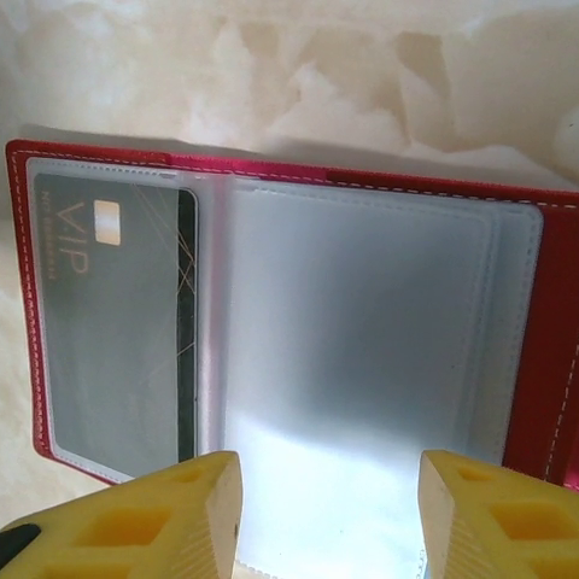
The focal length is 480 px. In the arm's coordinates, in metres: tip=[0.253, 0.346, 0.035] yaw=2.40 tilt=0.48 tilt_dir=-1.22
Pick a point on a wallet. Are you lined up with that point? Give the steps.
Wallet: pixel (325, 322)
Going straight down, the gripper lands at: (369, 421)
Gap right in the picture ≈ -0.012 m
Gap up in the picture ≈ 0.023 m
Picture right, in the arm's axes = (cos(yaw), sin(yaw)) = (cos(2.40), sin(2.40)) = (-0.737, 0.675)
Picture up, in the arm's axes = (-sin(yaw), cos(yaw)) = (-0.675, -0.737)
Move = gap right × picture right + gap up × picture up = -0.012 × (-0.737, 0.675) + 0.023 × (-0.675, -0.737) = (-0.007, -0.025) m
New position = tip + move = (0.253, 0.346) + (-0.007, -0.025) = (0.246, 0.321) m
Distance to move = √((-0.007)² + (-0.025)²) = 0.026 m
Lined up (within 0.02 m)? 0.026 ≥ 0.02, so no
